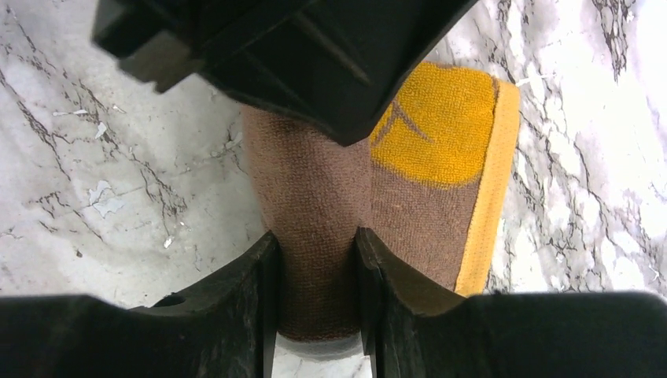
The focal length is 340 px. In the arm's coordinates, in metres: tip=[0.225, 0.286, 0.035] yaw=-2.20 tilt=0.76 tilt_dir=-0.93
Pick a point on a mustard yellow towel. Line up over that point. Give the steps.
Mustard yellow towel: pixel (413, 184)
Where the gripper would land: (320, 233)
Error right in the picture: about 0.049 m
Error up in the picture: about 0.018 m
Picture right, in the arm's axes = (cos(yaw), sin(yaw)) = (cos(-2.20), sin(-2.20)) = (-0.589, -0.808)
Picture up, in the arm's axes = (-sin(yaw), cos(yaw)) = (0.808, -0.589)
Move = error right * picture right + error up * picture up = 0.049 * (-0.589, -0.808) + 0.018 * (0.808, -0.589) = (-0.014, -0.050) m
Goal = tip + move = (0.225, 0.286) + (-0.014, -0.050) = (0.211, 0.236) m
Length of the move = sqrt((-0.014)^2 + (-0.050)^2) = 0.052 m
Lined up before the move (within 0.02 m)? 0.052 >= 0.02, so no
